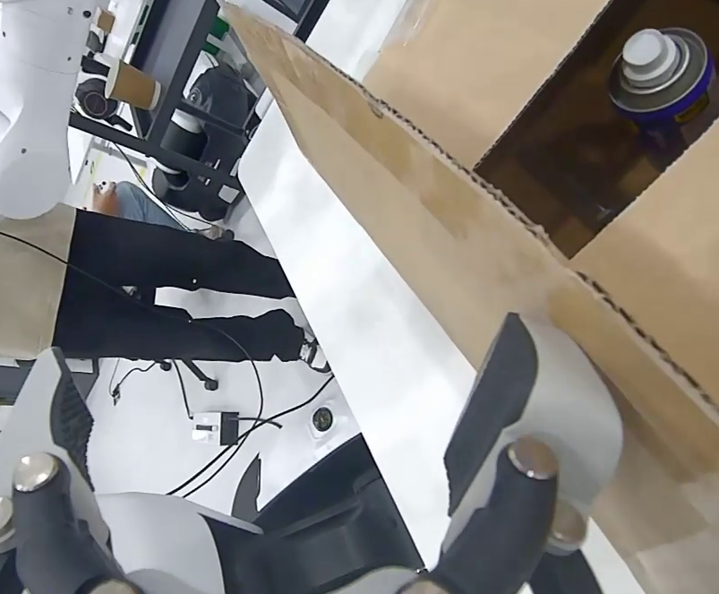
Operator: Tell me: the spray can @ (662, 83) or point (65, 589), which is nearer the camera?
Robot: Point (65, 589).
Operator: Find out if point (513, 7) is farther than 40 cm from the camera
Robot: No.
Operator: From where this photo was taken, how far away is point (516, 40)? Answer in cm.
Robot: 20.9 cm.
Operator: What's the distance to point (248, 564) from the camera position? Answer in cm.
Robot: 64.4 cm.
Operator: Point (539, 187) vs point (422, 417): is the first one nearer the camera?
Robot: Yes.
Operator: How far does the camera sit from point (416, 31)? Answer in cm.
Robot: 25.3 cm.
